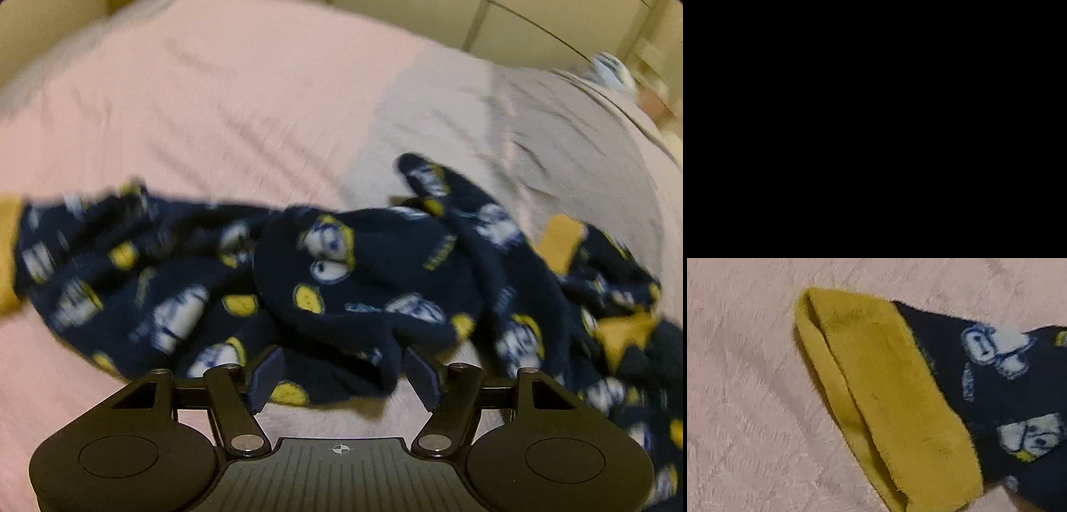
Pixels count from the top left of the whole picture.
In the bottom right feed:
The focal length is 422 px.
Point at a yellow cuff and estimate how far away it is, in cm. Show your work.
Position in the image: (887, 405)
Edge pixels: (837, 425), (930, 372)
Apparent size = √((930 − 837)² + (425 − 372)²) = 107 px
Actual size ≈ 7.1 cm
Depth = focal length × actual size ÷ apparent size = 422 × 7.1 ÷ 107 = 28.0 cm
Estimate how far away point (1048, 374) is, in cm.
26.9
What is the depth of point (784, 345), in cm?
30.5
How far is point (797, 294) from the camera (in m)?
0.316
